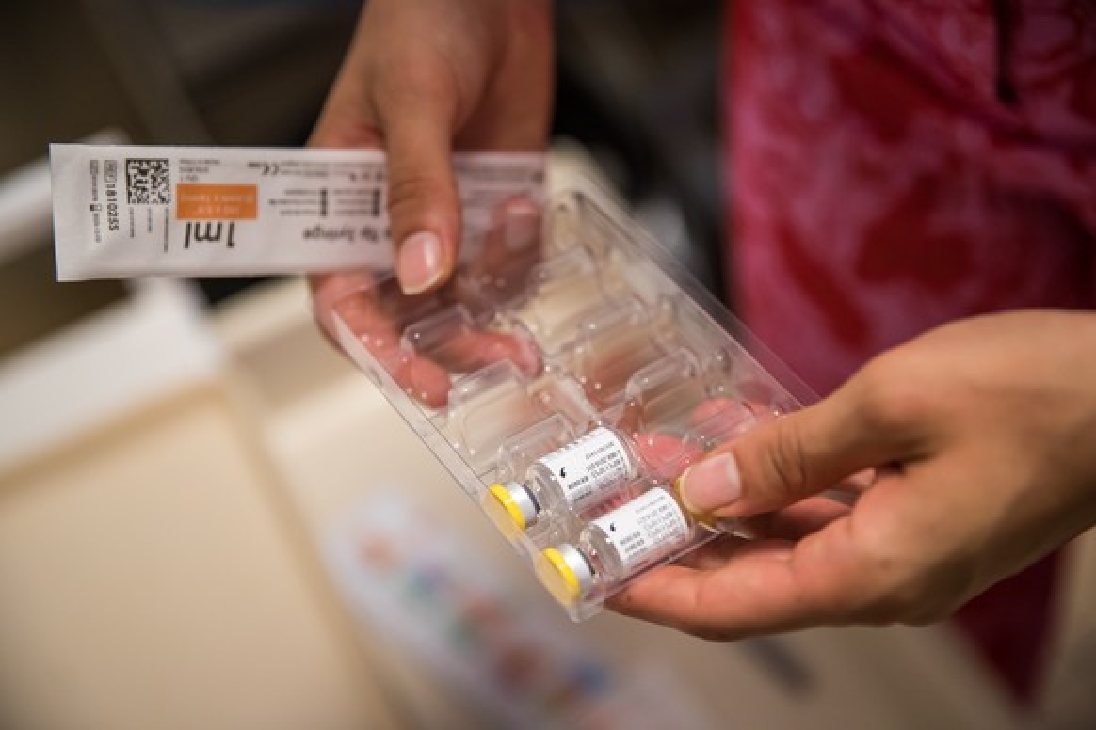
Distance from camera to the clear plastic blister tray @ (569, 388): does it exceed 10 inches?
Yes.
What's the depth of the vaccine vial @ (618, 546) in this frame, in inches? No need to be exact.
Approximately 14 inches.
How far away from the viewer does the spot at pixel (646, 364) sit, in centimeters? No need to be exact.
Approximately 40 centimeters.
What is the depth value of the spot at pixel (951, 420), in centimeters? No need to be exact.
Approximately 33 centimeters.
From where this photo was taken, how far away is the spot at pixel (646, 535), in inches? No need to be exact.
Approximately 14 inches.
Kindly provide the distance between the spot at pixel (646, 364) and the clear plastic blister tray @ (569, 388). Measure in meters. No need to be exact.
Approximately 0.02 meters.
